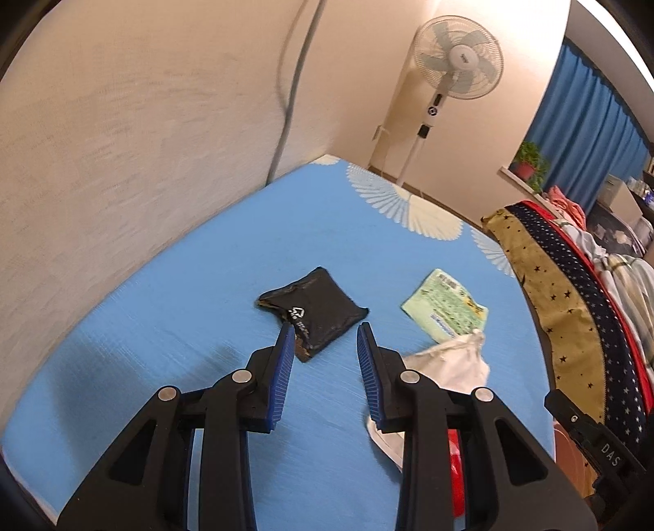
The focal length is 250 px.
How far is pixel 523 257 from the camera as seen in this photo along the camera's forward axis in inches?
26.76

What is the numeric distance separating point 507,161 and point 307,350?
62.65 inches

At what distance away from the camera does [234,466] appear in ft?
0.136

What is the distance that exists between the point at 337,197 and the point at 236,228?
0.598 ft

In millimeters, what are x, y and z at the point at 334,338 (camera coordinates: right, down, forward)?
(6, 57, 197)

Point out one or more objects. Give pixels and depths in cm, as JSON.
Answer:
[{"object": "black wrapper", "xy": [313, 309], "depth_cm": 20.5}]

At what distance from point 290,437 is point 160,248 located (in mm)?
182

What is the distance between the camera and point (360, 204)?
15.36 inches

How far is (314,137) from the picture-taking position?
0.404m

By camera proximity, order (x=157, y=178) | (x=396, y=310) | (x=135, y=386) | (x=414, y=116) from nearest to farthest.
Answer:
(x=135, y=386) → (x=157, y=178) → (x=396, y=310) → (x=414, y=116)

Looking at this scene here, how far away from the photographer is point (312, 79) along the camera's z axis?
0.270 m

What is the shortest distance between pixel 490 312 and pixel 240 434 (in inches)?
13.59

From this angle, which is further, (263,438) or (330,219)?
(330,219)

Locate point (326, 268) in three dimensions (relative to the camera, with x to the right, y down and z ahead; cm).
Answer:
(-0.1, 0.1, 25.4)

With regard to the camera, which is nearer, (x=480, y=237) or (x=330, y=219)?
(x=330, y=219)

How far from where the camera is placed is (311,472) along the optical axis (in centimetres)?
11.5

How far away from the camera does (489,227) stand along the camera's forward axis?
38.64 inches

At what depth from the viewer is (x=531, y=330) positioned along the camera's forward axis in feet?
0.904
